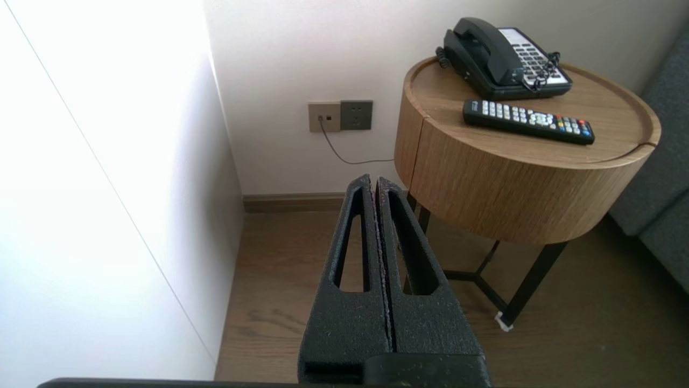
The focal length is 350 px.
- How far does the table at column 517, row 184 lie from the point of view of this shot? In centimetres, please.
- Estimated at 46.9 centimetres.
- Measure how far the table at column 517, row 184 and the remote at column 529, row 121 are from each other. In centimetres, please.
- Just about 9.7 centimetres.
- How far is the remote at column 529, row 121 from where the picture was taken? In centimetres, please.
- Estimated at 49.3 centimetres.
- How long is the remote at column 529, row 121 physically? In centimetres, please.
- Probably 17.8 centimetres.
